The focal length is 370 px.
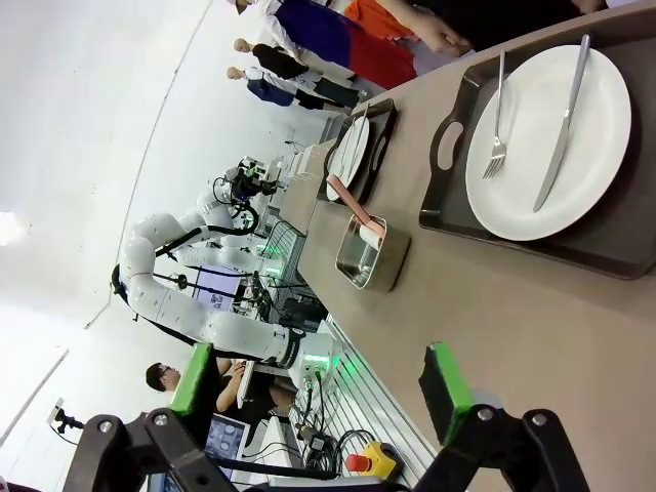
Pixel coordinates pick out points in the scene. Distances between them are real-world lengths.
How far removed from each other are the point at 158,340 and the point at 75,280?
1.383m

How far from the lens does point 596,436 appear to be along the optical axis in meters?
0.229

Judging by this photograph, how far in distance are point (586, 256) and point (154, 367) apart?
2.914 m

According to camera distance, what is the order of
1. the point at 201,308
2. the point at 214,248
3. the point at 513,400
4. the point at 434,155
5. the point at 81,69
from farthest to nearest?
the point at 81,69 → the point at 214,248 → the point at 201,308 → the point at 434,155 → the point at 513,400

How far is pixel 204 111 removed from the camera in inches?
162.49

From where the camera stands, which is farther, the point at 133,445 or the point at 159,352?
the point at 159,352

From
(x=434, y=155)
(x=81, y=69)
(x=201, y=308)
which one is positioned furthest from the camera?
(x=81, y=69)

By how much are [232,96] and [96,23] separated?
2.064 m

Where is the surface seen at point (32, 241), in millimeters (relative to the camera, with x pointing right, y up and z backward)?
(-3803, 142, -3660)

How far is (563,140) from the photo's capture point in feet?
1.124

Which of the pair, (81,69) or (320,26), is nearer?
(320,26)

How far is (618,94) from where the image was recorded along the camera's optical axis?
0.270 m

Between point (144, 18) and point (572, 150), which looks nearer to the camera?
point (572, 150)

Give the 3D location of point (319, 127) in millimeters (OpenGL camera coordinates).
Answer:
(-159, 1871, -5355)

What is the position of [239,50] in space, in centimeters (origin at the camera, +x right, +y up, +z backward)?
(-103.8, 231.3, -374.2)

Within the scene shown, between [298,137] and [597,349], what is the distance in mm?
5260

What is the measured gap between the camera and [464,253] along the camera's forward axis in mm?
481

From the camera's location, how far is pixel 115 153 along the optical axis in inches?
151.05

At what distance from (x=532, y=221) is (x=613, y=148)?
12.6 cm

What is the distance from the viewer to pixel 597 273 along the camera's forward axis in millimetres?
277

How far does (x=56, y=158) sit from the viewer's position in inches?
139.63

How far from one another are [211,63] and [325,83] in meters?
1.525

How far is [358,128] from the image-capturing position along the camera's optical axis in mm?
1020
